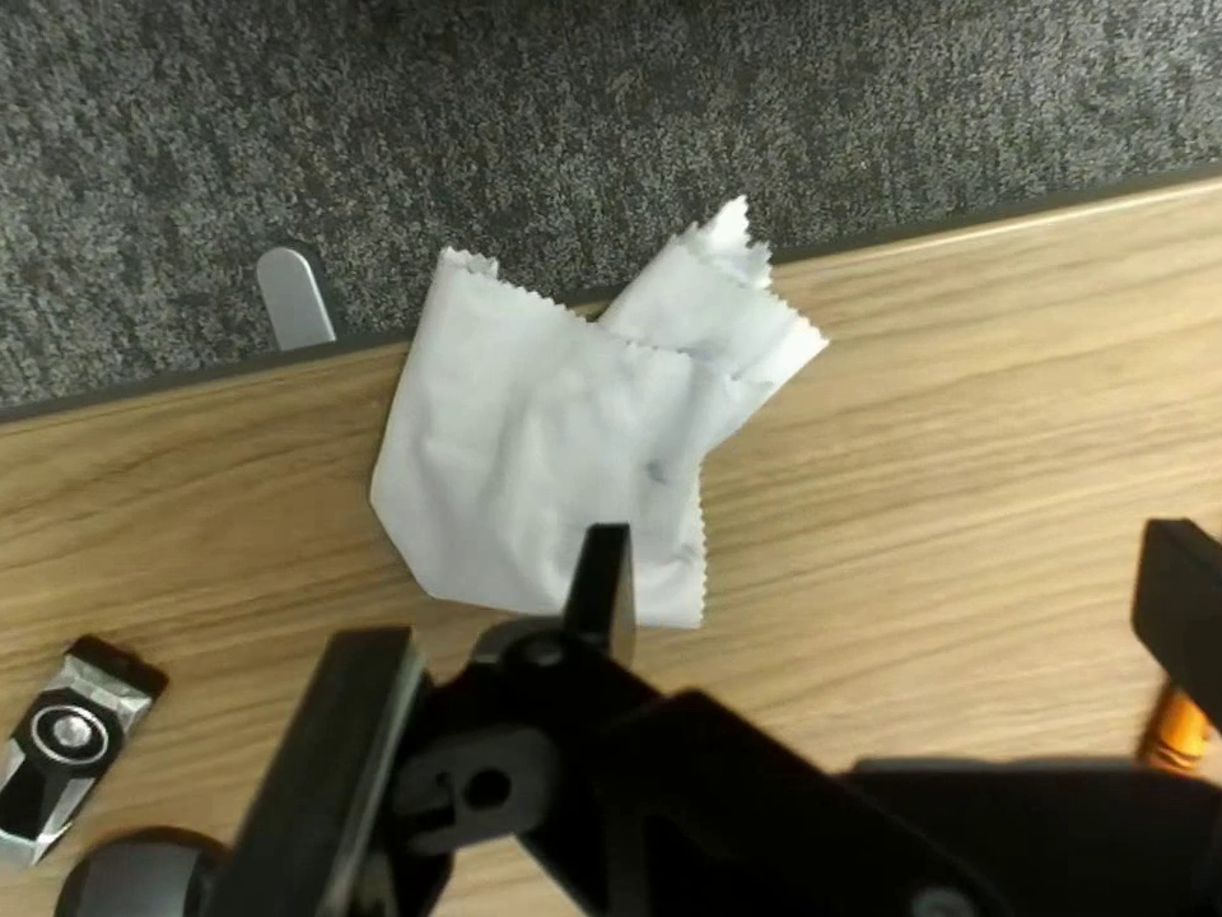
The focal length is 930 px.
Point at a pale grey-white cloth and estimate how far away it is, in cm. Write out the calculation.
Position in the image: (530, 445)
Edge pixels: (414, 339), (724, 440)
Span in the image = √((724 − 414)² + (440 − 339)²) = 326 px
Actual span ≈ 9.0 cm
Depth = focal length × actual span ÷ span in the image = 930 × 9.0 ÷ 326 = 25.7 cm
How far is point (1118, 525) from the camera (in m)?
0.293
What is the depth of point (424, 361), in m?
0.258
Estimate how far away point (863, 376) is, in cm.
27.0
